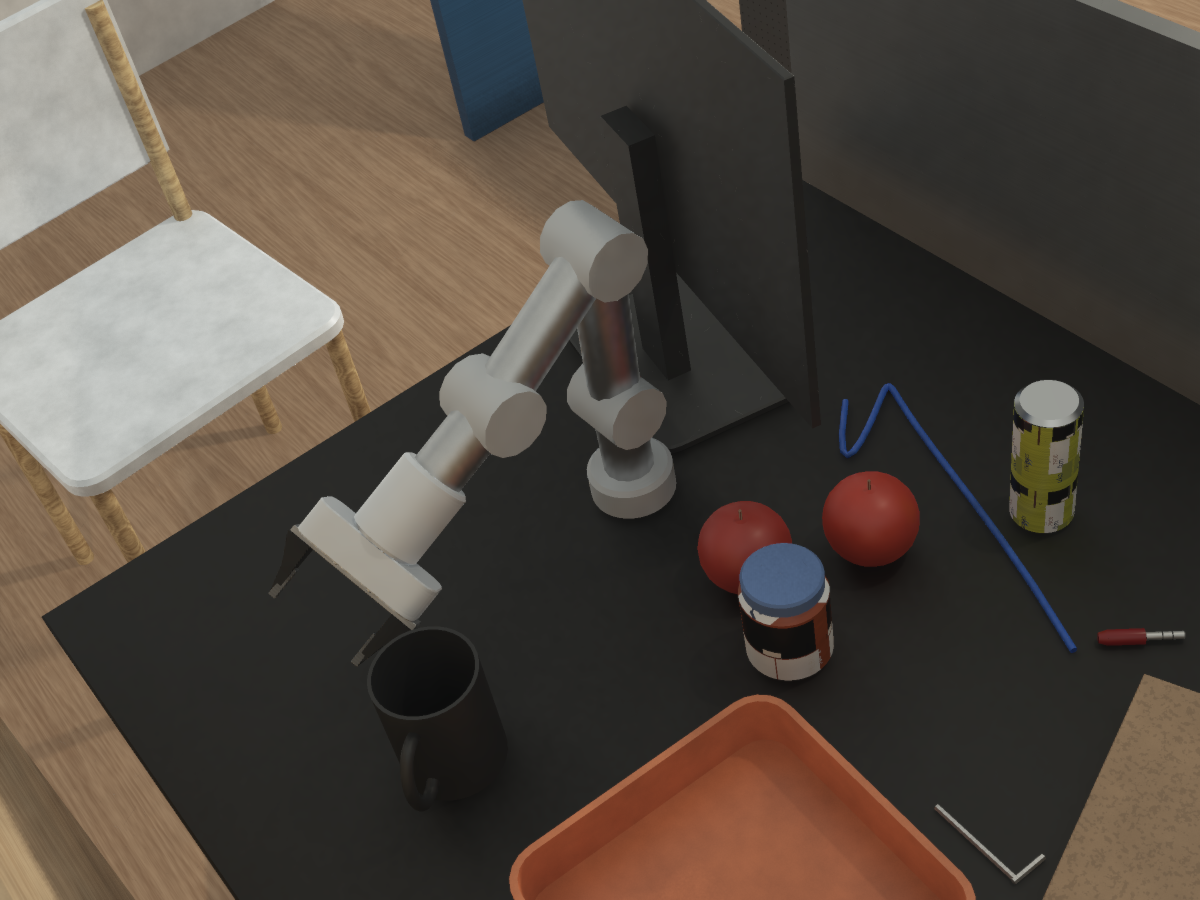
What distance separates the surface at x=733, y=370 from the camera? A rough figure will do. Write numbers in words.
One hundred forty-nine centimetres
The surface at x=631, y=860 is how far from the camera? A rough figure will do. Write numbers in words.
One hundred fifteen centimetres
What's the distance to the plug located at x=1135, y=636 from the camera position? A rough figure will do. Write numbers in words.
One hundred twenty-one centimetres
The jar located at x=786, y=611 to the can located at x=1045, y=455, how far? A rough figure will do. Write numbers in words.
Twenty-five centimetres
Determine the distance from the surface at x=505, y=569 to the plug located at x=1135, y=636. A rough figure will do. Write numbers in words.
Fifty-two centimetres
